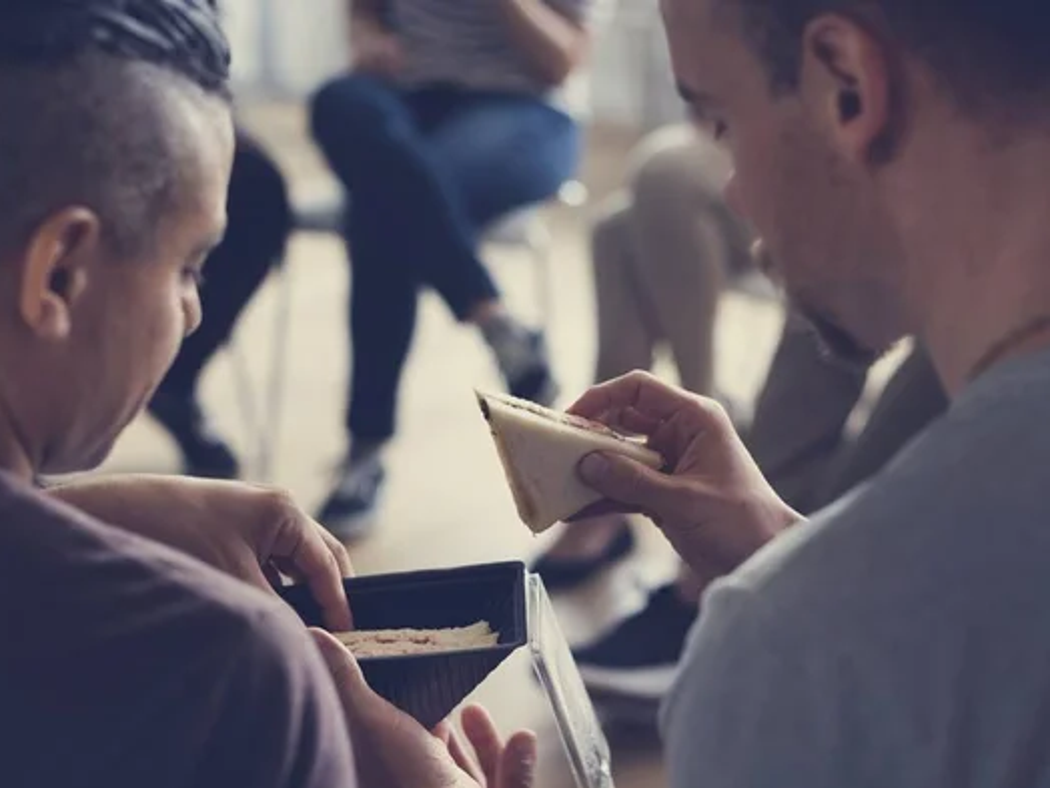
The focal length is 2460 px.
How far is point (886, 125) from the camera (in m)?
1.10
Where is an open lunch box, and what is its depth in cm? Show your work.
Location: (477, 664)
Edges: (285, 588), (610, 752)
Size in the image = √((610 − 285)² + (752 − 588)²) = 364 px
Real size ≈ 21.1 cm
Depth = focal length × real size ÷ size in the image = 2460 × 21.1 ÷ 364 = 142.6 cm
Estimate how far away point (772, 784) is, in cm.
106.1
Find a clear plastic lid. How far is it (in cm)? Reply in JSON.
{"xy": [570, 706], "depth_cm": 142.2}
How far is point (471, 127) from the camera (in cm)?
290.6
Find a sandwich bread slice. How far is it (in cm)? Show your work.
Location: (552, 456)
Edges: (483, 416), (660, 468)
Size in the image = √((660 − 483)² + (468 − 416)²) = 184 px
Real size ≈ 11.2 cm
Depth = focal length × real size ÷ size in the image = 2460 × 11.2 ÷ 184 = 149.7 cm
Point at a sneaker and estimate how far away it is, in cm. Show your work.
Location: (640, 650)
Edges: (594, 692), (692, 604)
Size in the image = √((692 − 594)² + (692 − 604)²) = 132 px
Real size ≈ 13.1 cm
Depth = focal length × real size ÷ size in the image = 2460 × 13.1 ÷ 132 = 244.1 cm
